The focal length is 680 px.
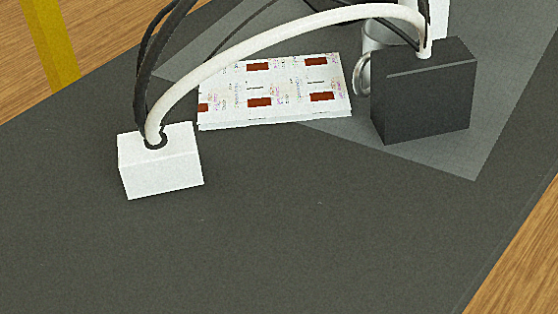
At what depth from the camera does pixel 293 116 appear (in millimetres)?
812

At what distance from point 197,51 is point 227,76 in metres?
0.091

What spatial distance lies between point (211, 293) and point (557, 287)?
1320 millimetres

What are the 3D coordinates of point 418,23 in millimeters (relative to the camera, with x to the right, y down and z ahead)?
(143, -137, 680)

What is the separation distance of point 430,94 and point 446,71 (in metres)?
0.032

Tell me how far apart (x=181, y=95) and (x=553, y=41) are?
0.542m

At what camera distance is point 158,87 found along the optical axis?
892mm

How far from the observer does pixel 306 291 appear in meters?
0.632

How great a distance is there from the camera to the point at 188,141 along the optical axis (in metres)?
0.726

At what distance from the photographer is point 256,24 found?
989mm

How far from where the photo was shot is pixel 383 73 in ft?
2.328

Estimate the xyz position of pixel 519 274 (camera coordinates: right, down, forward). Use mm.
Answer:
(623, 304, 1735)

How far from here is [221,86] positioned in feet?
2.832

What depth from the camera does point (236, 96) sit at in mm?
844
